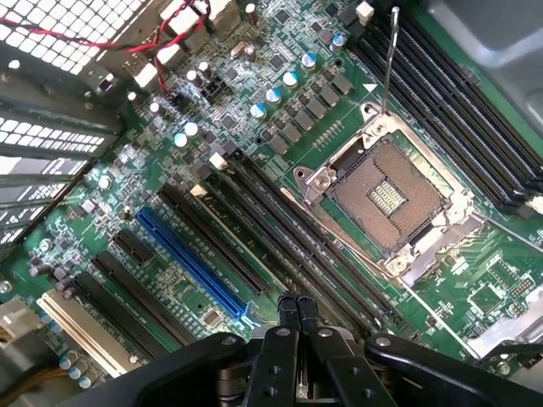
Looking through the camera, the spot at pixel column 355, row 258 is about 8.3 inches away.
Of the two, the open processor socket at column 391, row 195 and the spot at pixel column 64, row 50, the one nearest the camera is the spot at pixel column 64, row 50.
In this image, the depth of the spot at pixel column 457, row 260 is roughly 8.2 inches.
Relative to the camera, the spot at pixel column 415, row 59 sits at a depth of 7.7 inches.
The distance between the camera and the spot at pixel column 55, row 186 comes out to 7.9 inches.
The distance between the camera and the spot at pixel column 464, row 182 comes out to 8.0 inches.
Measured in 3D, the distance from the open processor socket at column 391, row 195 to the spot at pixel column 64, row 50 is 7.4 inches.
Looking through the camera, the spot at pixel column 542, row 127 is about 7.6 inches away.
